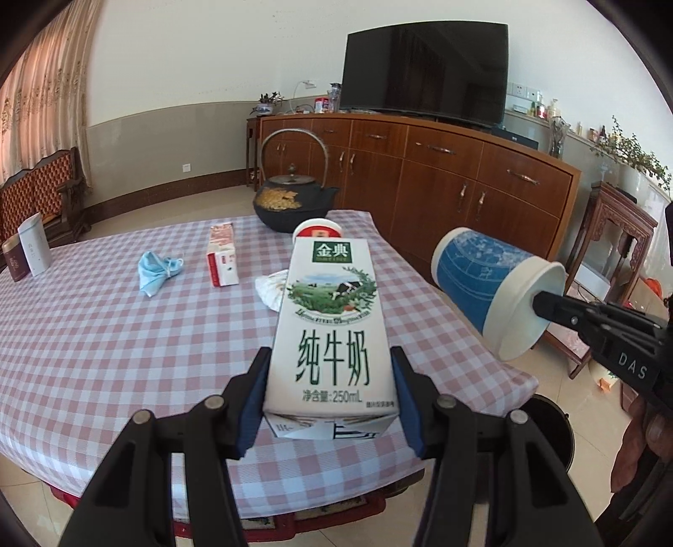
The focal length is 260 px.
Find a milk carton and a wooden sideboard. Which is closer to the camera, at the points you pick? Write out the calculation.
Milk carton: pixel (330, 386), depth ≈ 9.5 cm
Wooden sideboard: pixel (426, 179), depth ≈ 103.7 cm
Depths: 9.5 < 103.7
Closer: milk carton
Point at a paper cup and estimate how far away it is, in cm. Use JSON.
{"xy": [489, 278], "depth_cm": 12.0}
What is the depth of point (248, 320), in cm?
27.3
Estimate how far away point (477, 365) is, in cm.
23.1
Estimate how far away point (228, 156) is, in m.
2.351
